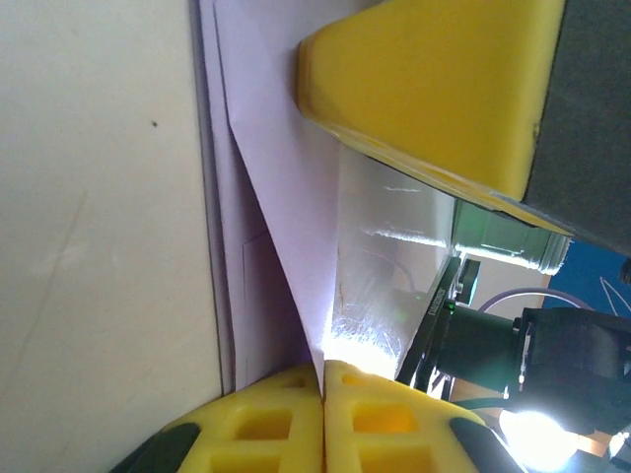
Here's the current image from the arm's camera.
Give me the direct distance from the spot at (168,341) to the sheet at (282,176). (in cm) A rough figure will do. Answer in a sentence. It's about 4 cm.
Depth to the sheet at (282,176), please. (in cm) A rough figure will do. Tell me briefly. Approximately 8 cm.
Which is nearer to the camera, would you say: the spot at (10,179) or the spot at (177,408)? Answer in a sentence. The spot at (10,179) is the nearer one.
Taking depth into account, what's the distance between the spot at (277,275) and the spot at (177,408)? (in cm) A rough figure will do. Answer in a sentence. I get 3 cm.
